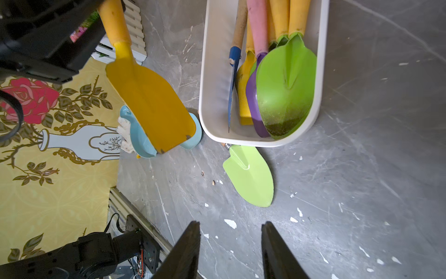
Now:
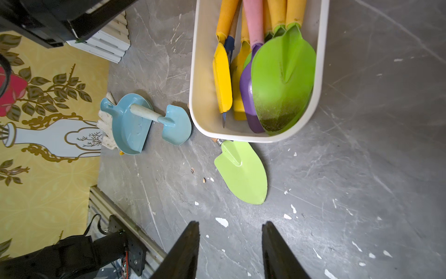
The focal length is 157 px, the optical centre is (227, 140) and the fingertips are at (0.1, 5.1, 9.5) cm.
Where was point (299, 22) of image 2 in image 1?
[301, 32]
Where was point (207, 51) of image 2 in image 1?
[216, 60]
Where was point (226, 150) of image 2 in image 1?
[234, 154]
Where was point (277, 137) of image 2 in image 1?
[282, 141]
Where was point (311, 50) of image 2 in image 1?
[313, 58]
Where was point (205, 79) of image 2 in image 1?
[213, 86]
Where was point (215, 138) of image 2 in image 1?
[223, 143]
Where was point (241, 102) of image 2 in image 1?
[247, 108]
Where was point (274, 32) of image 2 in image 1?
[277, 41]
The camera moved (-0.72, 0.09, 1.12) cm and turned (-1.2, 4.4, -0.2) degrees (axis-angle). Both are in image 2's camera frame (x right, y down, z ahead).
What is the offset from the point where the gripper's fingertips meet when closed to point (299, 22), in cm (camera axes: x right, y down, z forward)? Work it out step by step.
In image 1: (301, 32)
Lens distortion: small, but non-square pixels can throw off triangulation
Depth ~ 16.3 cm
Right of the camera ~ 7.4 cm
Down from the camera ~ -11.3 cm
From the fingertips = (right, down, depth) - fingertips = (7.4, -11.3, 16.3) - (0.1, 5.1, 9.5) = (7.3, -16.4, 6.8) cm
Between the fingers? no
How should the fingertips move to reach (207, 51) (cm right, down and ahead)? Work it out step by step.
In image 1: (216, 60)
Lens distortion: small
Corrected for the turn = (216, 60) rotated by (1.2, -4.4, 0.2) degrees = (204, 55)
Parallax in y = 55 - 51 = 4 px, too small to triangulate
Depth ~ 23.7 cm
Right of the camera ~ -3.1 cm
Down from the camera ~ -12.5 cm
From the fingertips = (right, down, depth) - fingertips = (-3.1, -12.5, 23.7) - (0.1, 5.1, 9.5) = (-3.2, -17.6, 14.2) cm
Between the fingers? no
